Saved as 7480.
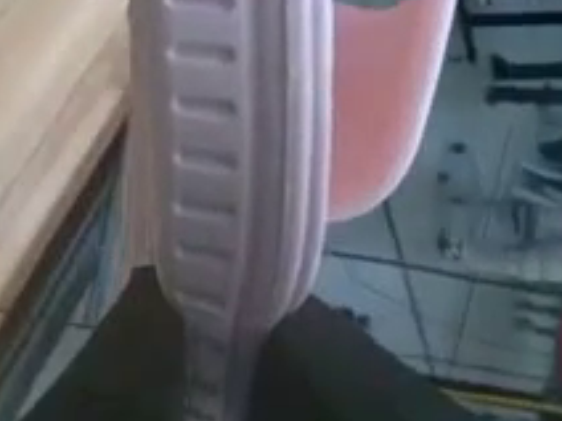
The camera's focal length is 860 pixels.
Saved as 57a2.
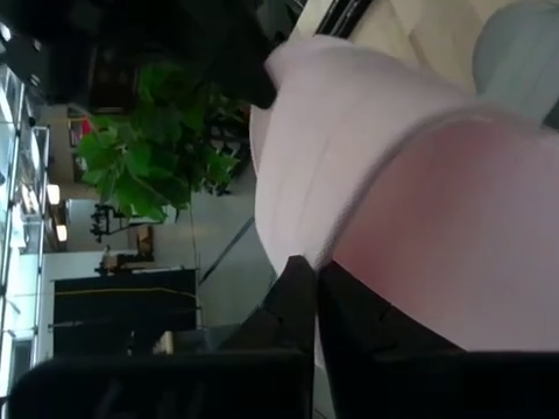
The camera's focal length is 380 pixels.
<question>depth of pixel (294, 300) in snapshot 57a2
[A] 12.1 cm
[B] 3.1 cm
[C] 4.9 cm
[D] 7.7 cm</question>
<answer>D</answer>
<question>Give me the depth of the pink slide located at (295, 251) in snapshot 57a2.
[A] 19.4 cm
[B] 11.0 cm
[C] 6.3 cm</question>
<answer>B</answer>
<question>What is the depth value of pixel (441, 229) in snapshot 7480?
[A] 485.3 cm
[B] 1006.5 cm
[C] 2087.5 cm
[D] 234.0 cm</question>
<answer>A</answer>
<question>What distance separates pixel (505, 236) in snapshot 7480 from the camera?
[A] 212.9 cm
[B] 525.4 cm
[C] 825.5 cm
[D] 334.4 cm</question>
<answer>B</answer>
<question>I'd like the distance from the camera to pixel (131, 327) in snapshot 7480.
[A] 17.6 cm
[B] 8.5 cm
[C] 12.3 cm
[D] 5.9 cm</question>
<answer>B</answer>
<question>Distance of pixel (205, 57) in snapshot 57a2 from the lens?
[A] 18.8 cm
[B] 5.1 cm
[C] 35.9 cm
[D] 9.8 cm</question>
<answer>A</answer>
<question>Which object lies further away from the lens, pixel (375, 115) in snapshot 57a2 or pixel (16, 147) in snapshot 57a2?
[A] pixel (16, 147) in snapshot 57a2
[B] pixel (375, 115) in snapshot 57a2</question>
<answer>A</answer>
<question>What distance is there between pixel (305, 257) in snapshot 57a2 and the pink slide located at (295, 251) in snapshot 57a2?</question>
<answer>0.6 cm.</answer>
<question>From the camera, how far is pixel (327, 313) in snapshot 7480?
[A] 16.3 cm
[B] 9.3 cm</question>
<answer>B</answer>
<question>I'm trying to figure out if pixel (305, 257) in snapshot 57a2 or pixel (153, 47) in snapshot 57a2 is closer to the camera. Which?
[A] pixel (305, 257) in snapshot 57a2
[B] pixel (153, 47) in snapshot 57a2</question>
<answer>A</answer>
